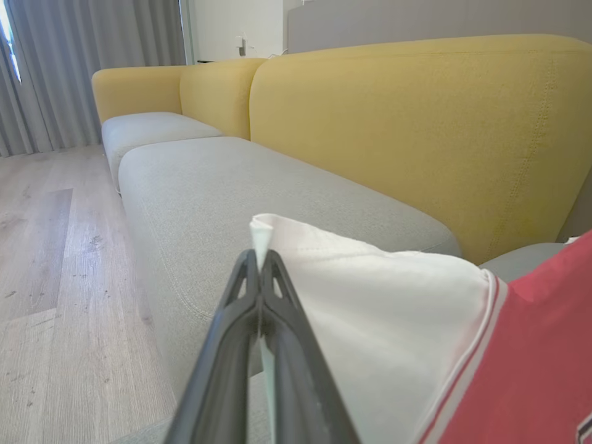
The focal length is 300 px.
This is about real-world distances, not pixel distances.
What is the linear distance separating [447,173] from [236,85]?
1089 mm

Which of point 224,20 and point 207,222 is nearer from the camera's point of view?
point 207,222

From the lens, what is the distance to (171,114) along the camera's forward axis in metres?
1.937

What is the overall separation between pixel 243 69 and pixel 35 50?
7.406 ft

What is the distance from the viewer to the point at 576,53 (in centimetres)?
54.0

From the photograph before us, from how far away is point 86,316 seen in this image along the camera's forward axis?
0.774 m

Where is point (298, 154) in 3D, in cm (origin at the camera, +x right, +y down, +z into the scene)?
(0.4, -24.2, 110.1)

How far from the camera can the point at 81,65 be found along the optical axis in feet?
8.108

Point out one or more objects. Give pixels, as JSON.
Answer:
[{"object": "white sleeve", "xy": [386, 320]}]

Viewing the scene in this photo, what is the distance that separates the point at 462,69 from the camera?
0.622 meters

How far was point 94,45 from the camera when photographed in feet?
8.140

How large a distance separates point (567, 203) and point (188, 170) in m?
0.889

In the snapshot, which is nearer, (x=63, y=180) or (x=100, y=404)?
(x=100, y=404)

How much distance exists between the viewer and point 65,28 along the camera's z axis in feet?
7.608

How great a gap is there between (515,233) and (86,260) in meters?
1.273

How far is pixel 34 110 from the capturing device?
93.57 inches

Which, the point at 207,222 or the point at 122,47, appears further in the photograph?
the point at 122,47

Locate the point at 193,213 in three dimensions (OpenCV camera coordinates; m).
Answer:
(-0.205, -0.017, 0.583)
